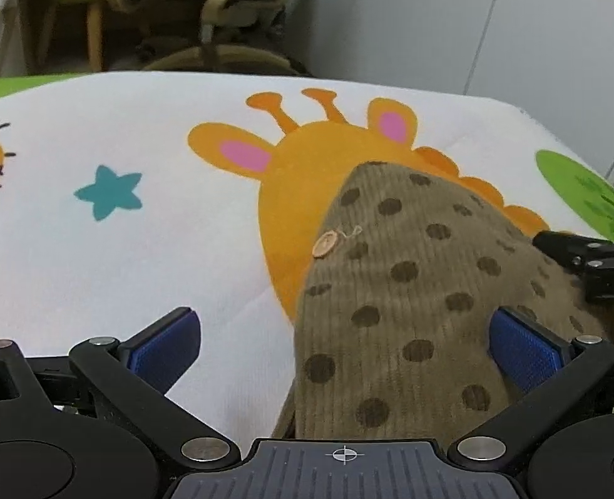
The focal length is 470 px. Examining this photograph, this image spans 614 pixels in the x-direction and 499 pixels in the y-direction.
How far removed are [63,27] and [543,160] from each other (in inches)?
65.40

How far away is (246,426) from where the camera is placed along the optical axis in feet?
0.633

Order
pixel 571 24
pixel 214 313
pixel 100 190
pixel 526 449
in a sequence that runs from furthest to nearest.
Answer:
pixel 571 24, pixel 100 190, pixel 214 313, pixel 526 449

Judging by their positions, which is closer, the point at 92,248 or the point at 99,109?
the point at 92,248

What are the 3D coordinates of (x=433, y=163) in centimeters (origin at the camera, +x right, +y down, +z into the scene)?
(9.4, -6.4, 33.6)

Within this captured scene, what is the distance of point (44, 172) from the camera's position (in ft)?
0.884

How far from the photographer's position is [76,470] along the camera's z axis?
5.6cm

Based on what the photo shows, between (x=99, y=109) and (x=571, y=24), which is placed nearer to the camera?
(x=99, y=109)

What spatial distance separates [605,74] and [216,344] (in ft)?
2.455

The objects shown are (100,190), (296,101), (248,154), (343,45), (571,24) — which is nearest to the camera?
(100,190)

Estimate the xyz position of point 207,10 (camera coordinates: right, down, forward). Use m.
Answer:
(-0.234, -0.529, 0.939)

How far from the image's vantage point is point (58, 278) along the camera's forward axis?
0.225 meters

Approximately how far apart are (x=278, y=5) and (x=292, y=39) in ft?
1.714

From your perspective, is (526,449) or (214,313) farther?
(214,313)

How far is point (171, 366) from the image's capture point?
122 mm

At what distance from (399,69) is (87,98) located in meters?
0.957

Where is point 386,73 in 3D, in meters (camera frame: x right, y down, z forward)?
(0.209, -0.467, 1.174)

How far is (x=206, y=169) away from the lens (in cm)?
29.7

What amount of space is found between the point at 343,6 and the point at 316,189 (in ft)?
3.844

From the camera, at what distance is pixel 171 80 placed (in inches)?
14.14

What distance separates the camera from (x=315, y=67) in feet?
4.876

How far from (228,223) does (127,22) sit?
1555 mm

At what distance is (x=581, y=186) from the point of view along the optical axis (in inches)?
13.85
